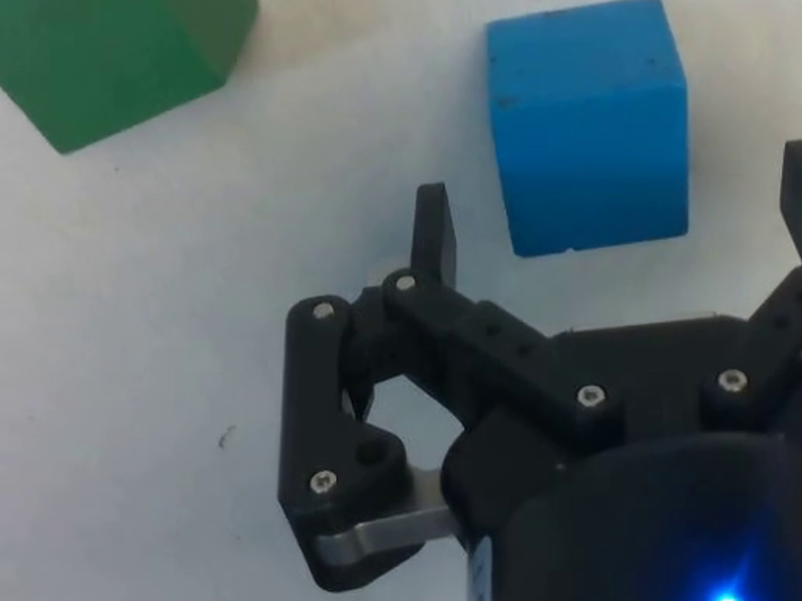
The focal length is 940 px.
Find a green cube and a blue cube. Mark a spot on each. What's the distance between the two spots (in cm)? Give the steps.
Green cube: at (114, 21), depth ~ 21.7 cm
Blue cube: at (590, 125), depth ~ 23.8 cm
Gap in the image plane ~ 11.2 cm
Depth gap = 23.8 - 21.7 = 2.1 cm
Distance = sqrt(gap in the image plane**2 + depth gap**2) = sqrt(11.2**2 + 2.1**2) = 11.4 cm
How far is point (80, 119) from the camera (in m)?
0.234
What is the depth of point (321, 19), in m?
0.272
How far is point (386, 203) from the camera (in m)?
0.314
